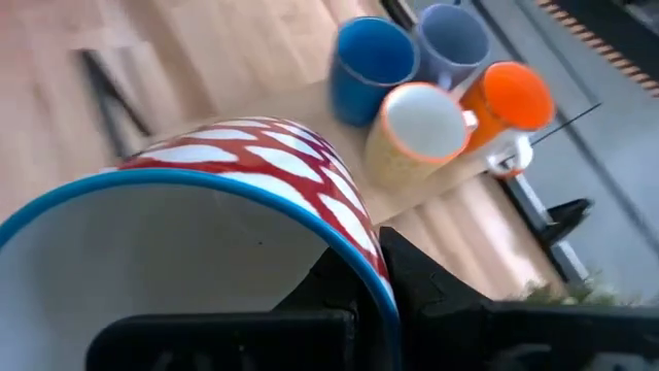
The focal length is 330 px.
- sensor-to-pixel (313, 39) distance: 51 centimeters
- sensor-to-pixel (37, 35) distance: 43 centimeters
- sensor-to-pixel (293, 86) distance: 48 centimeters
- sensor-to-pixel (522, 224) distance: 46 centimeters
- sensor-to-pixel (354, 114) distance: 39 centimeters
